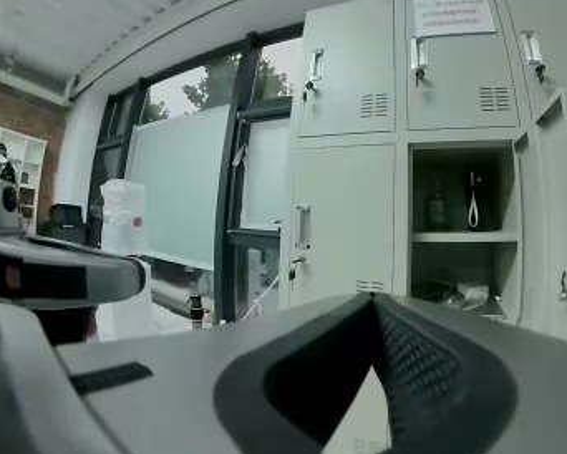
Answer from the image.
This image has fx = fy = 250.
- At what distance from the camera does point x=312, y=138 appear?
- About 24.4in.
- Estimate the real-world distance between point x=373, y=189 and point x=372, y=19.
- About 19.6in.
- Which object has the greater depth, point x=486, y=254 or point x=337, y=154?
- Point x=486, y=254.
